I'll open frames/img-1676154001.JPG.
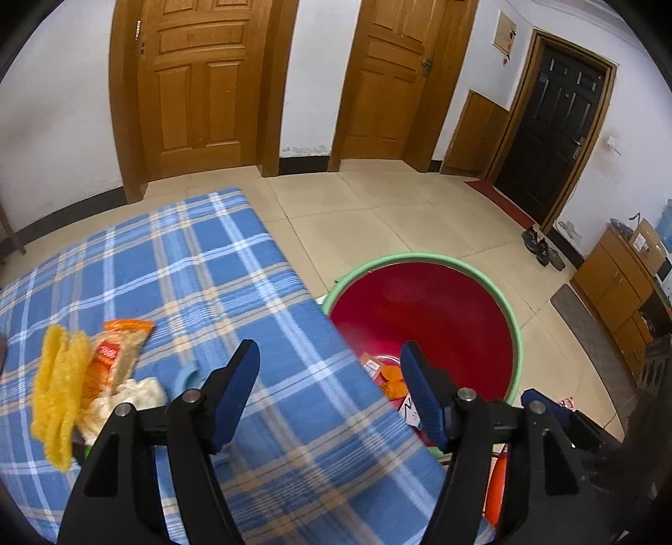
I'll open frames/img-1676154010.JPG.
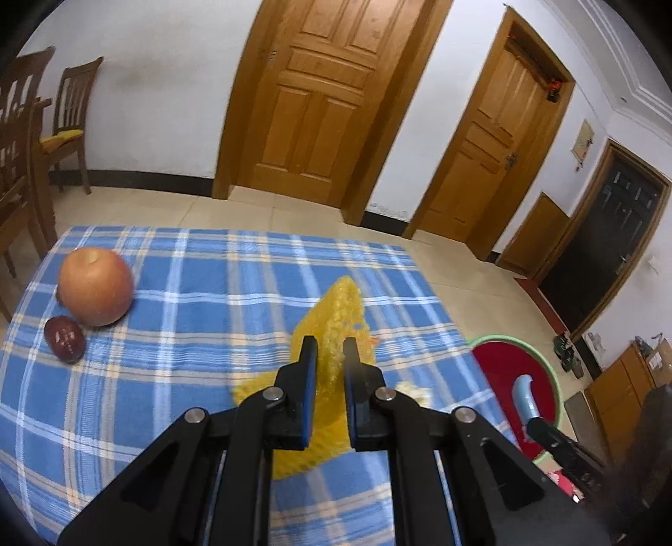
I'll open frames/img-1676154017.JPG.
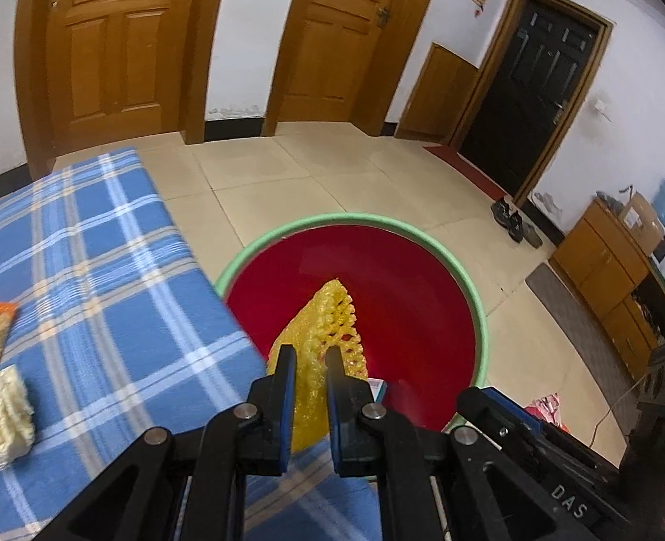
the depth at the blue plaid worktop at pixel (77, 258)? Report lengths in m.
0.16 metres
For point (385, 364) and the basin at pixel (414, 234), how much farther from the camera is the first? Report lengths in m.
0.12 metres
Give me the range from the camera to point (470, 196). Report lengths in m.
1.89 metres
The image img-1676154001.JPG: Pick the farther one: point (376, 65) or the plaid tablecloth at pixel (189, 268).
point (376, 65)
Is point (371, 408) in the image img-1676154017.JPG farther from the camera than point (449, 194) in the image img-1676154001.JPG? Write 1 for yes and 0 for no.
0
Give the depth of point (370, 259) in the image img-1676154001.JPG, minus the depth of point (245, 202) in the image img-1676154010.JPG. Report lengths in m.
-0.38 metres
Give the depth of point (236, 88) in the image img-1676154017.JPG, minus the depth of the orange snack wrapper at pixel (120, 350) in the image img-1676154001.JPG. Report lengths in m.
1.13 metres
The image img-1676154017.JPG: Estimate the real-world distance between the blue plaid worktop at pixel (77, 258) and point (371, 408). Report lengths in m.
0.22 metres
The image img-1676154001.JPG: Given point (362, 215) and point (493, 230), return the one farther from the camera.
point (493, 230)
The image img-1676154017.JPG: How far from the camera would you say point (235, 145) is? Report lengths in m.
1.45 metres
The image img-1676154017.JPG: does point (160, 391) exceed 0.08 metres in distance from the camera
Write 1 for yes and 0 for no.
1
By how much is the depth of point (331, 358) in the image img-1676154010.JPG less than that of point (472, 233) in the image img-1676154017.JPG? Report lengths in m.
1.41 metres
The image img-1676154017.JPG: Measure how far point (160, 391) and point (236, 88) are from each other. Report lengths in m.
1.58 metres
